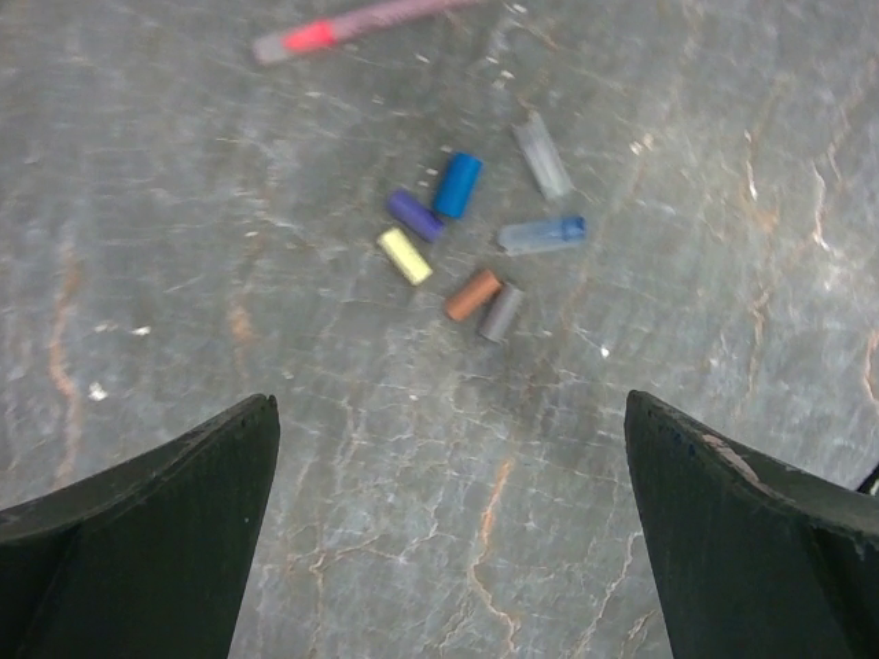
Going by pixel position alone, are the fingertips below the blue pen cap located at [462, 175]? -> Yep.
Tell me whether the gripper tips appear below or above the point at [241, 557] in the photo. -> The gripper tips appear above the point at [241, 557] in the photo.
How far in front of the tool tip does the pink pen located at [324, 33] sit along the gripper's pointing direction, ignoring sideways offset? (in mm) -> 217mm more.
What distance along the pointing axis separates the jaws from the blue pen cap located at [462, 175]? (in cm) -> 16.6cm more.
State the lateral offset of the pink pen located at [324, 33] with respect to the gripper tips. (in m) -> 0.061m to the left, approximately.
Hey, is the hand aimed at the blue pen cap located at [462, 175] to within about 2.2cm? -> Nope.
